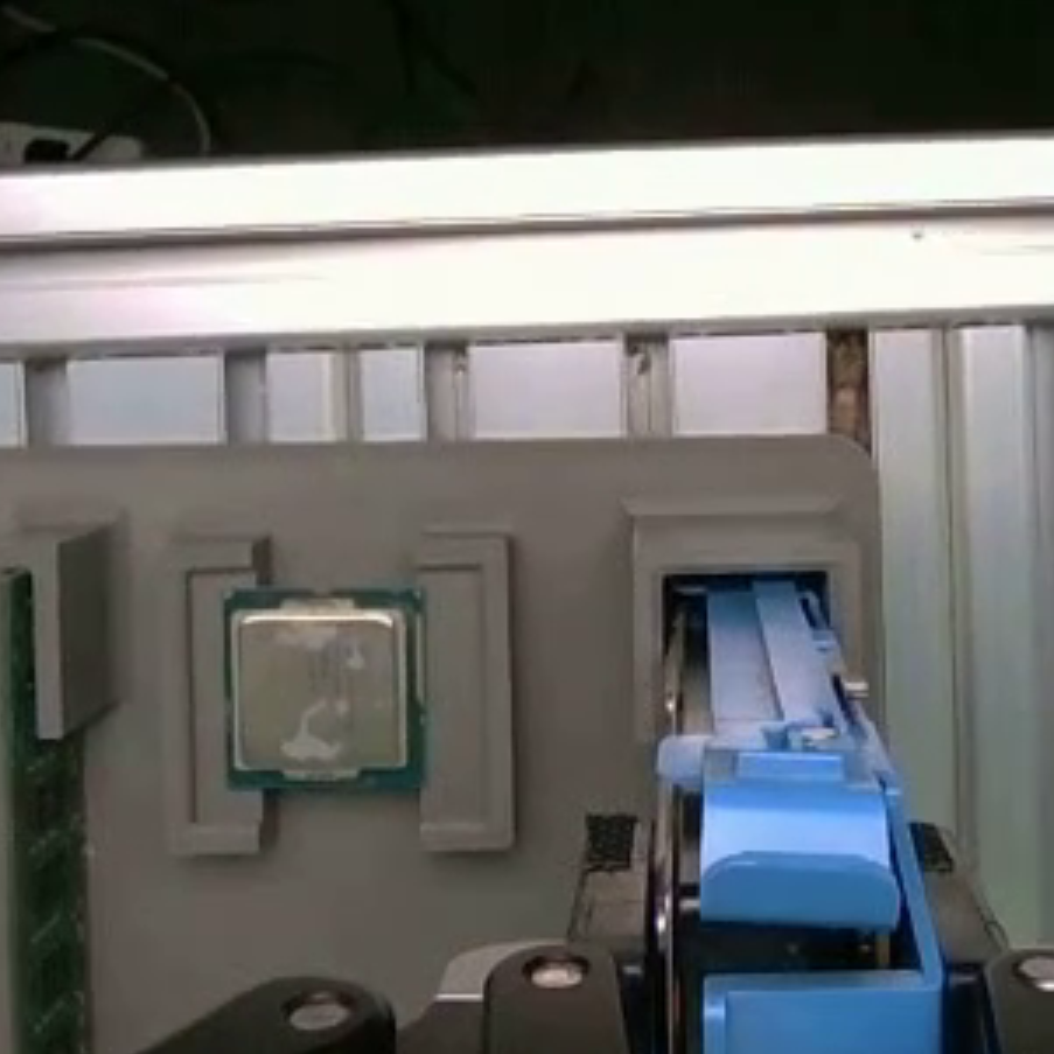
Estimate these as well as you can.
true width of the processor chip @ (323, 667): 35mm.
